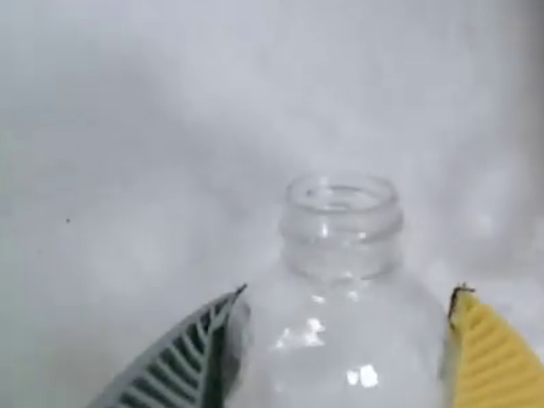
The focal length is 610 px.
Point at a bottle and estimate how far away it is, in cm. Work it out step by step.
Position in the image: (336, 403)
Edge pixels: (238, 358), (441, 358)
Apparent size = 441 - 238 = 203 px
Actual size ≈ 3.6 cm
Distance = focal length · actual size / apparent size = 610 · 3.6 / 203 = 10.8 cm
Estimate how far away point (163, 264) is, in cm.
17.2
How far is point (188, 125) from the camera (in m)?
0.155
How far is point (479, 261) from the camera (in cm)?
17.3
